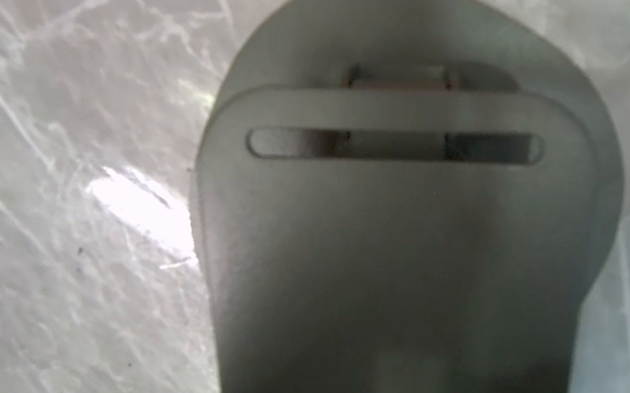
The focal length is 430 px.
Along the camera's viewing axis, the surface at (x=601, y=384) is 9.1 cm out.
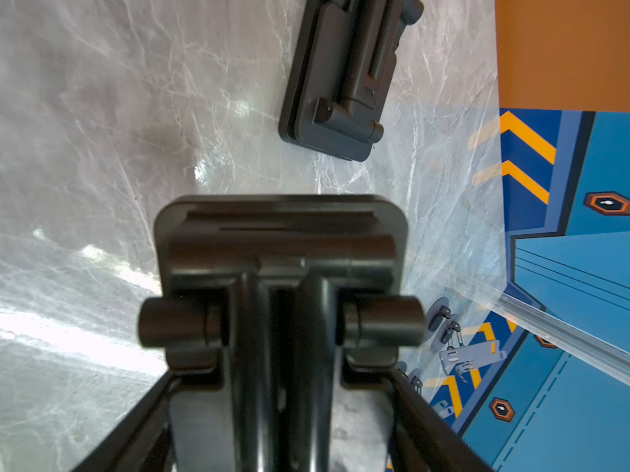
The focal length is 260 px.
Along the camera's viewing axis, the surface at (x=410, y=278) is 35.8 cm out.
